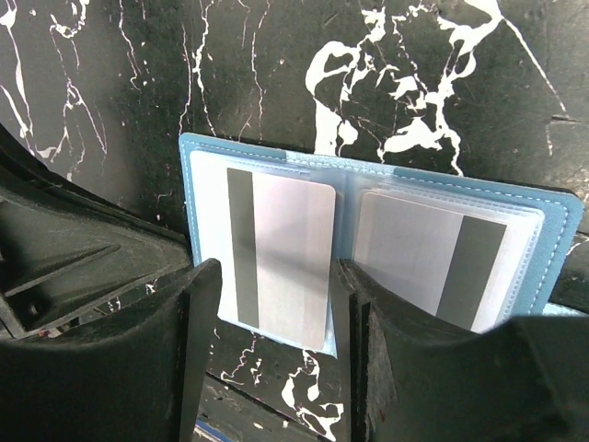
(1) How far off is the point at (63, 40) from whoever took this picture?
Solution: Close to 179 millimetres.
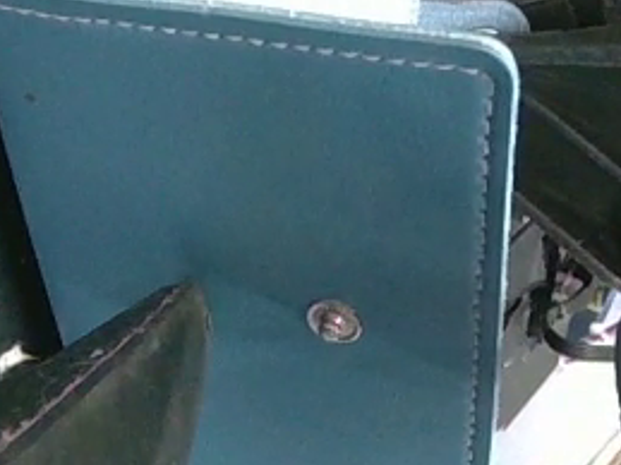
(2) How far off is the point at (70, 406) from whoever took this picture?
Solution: Close to 100 millimetres.
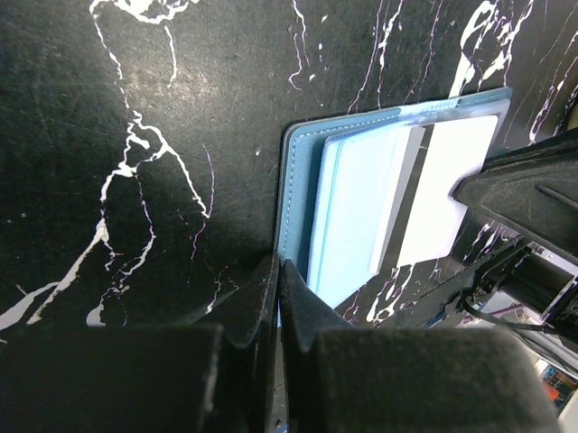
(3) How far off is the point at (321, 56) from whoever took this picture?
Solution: Close to 110 millimetres.
